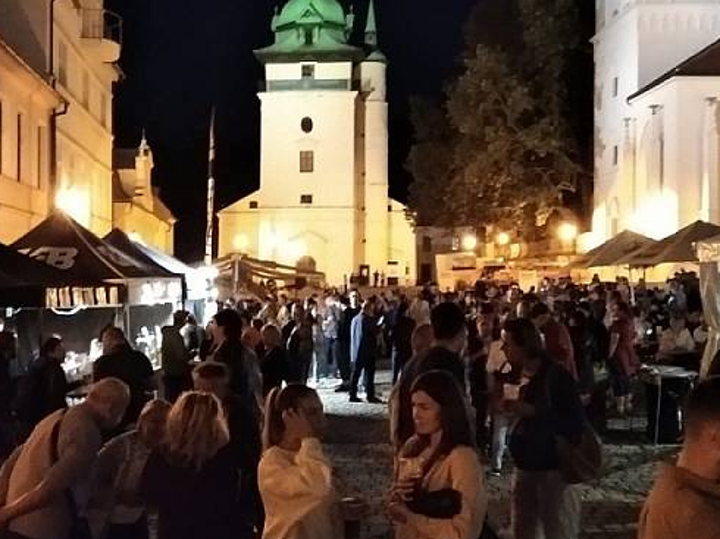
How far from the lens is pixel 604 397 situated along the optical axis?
17.7 m

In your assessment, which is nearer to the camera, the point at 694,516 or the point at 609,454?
the point at 694,516

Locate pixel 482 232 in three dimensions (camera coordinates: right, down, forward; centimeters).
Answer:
(598, -179, 5771)

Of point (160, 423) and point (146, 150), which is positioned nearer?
point (160, 423)

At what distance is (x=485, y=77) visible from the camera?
51.0 m

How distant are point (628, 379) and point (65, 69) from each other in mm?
21195

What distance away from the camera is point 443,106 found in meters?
61.4

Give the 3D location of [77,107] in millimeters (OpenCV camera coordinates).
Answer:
(-8594, -4912, 35409)

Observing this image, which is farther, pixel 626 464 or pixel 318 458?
pixel 626 464

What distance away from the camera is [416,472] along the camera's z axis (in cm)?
519

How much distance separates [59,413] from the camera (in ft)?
19.3

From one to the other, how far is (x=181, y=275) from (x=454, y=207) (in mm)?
36283

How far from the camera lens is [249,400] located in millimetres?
10168

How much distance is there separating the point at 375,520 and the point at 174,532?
547 centimetres

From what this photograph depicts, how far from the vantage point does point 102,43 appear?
37.7 metres

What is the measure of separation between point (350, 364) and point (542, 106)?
31736mm

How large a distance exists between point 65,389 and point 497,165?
42656mm

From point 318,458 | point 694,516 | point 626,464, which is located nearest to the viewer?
point 694,516

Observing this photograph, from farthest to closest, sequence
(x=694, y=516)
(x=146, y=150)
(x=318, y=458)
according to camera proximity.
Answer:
1. (x=146, y=150)
2. (x=318, y=458)
3. (x=694, y=516)

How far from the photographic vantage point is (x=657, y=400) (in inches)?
603

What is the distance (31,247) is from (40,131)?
15854 millimetres

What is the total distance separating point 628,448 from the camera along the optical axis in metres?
15.0

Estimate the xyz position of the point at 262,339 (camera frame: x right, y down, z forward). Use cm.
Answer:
(-134, 97, 1603)
